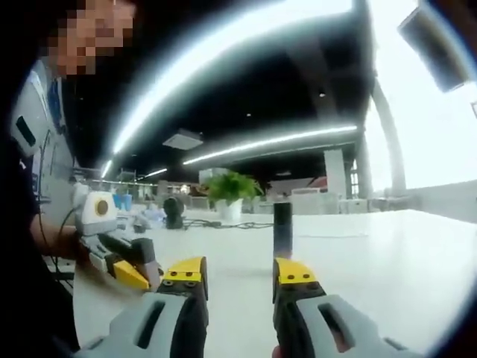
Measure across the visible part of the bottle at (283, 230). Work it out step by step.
Physical size ≈ 2.9 cm
Endpoints: (273, 230), (292, 230)
Apparent size = 292 - 273 = 19 px
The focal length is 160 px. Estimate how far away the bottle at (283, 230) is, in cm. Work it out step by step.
Depth = focal length * physical size / apparent size = 160 * 2.9 / 19 = 24.4 cm
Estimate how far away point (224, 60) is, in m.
1.71
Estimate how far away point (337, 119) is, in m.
3.04
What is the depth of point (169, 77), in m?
1.83
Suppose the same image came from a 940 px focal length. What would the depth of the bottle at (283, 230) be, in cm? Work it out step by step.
Depth = focal length * physical size / apparent size = 940 * 2.9 / 19 = 143.5 cm
